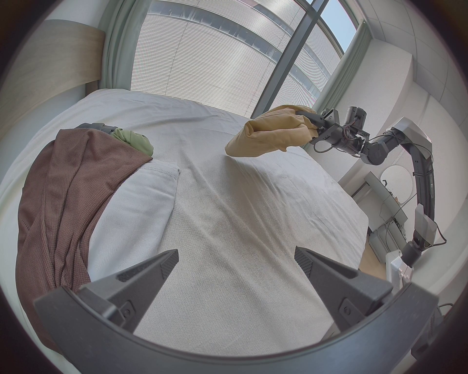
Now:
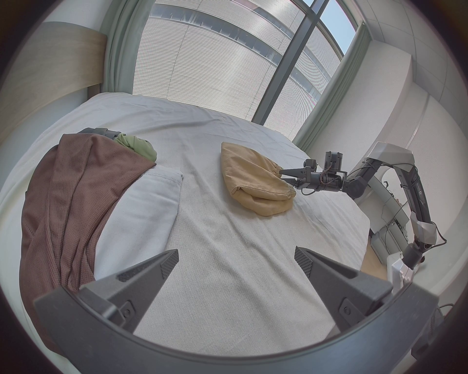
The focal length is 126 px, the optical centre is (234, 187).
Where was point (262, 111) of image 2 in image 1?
[261, 108]
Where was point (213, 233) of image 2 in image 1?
[209, 228]
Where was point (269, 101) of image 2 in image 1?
[269, 98]
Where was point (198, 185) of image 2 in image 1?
[195, 180]
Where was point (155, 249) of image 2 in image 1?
[150, 244]
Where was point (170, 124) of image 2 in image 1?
[167, 120]
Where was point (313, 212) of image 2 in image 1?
[311, 208]
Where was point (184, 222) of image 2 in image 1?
[180, 217]
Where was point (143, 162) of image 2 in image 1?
[139, 156]
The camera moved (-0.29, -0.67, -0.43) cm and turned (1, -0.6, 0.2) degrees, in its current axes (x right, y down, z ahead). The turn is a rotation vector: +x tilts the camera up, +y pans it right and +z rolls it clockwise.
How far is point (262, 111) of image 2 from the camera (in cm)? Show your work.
In image 1: (261, 108)
Lens distortion: too large to triangulate
Estimated depth ≈ 132.5 cm
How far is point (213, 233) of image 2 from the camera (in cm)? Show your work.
In image 1: (209, 228)
Lens distortion: small
With the camera's turn undone = (209, 228) rotated by (-1, 0.6, -0.2) degrees = (210, 230)
Parallax in x = 210 − 213 = -3 px, too small to triangulate
Estimated depth ≈ 22.8 cm
